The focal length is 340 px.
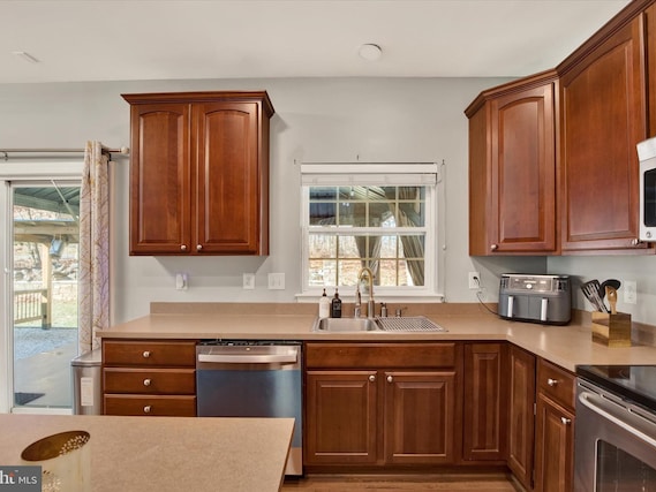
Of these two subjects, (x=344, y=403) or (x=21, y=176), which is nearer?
(x=344, y=403)

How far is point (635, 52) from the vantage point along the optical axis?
144 cm

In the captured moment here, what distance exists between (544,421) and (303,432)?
1265mm

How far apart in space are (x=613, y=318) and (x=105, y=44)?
3349mm

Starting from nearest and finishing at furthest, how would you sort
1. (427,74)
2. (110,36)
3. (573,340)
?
(573,340) < (110,36) < (427,74)

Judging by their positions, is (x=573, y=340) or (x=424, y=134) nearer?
(x=573, y=340)

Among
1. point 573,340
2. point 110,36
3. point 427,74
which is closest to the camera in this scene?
point 573,340

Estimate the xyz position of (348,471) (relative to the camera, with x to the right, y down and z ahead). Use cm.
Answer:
(13, 140, 209)

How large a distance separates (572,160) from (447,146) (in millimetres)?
888

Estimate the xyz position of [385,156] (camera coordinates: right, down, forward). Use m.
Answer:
(0.44, -0.69, 2.56)

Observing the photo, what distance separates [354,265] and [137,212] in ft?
5.20

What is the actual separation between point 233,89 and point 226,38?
51cm

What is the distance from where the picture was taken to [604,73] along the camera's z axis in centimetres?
160

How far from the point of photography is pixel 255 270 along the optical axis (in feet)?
8.49

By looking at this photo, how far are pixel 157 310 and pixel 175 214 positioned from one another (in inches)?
32.5

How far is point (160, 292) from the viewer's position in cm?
262

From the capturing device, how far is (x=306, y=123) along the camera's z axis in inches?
101

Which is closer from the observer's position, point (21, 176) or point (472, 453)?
point (472, 453)

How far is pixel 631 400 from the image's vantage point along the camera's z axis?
3.70 ft

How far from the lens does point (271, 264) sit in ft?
8.49

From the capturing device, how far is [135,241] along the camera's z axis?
2298mm

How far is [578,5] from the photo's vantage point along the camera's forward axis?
1802mm

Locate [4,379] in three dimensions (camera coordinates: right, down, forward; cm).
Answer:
(-255, 105, 267)
